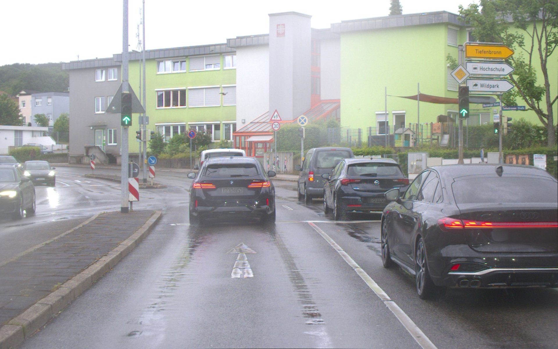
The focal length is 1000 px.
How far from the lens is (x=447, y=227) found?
9707 millimetres

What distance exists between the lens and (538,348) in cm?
895

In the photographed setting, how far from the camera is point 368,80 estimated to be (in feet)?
244

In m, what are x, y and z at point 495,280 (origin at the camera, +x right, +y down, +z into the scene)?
(2.07, 1.03, 9.44)

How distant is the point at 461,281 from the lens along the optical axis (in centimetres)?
957

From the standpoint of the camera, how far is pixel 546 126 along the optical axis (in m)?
65.8

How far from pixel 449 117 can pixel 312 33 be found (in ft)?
52.4

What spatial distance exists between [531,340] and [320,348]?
253cm

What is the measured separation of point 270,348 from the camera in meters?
7.71

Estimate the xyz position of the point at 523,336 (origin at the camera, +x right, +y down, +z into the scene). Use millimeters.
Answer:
(2310, 1535, 9321)

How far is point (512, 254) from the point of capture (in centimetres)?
950

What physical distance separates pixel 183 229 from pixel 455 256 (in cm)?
1202

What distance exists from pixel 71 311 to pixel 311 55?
6873 cm

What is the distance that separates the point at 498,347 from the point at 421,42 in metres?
65.0

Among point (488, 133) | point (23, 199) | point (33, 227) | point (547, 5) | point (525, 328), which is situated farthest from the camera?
point (488, 133)

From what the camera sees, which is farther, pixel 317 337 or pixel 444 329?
pixel 444 329

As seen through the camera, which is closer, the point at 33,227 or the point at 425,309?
the point at 425,309

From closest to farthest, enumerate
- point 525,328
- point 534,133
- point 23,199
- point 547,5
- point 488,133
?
point 525,328
point 23,199
point 547,5
point 534,133
point 488,133

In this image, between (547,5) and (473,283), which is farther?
(547,5)

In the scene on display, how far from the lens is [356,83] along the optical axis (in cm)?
7519

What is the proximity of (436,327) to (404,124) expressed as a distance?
213ft

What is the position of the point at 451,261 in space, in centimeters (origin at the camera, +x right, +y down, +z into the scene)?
(169, 87, 968)

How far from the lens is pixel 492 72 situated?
84.7 ft
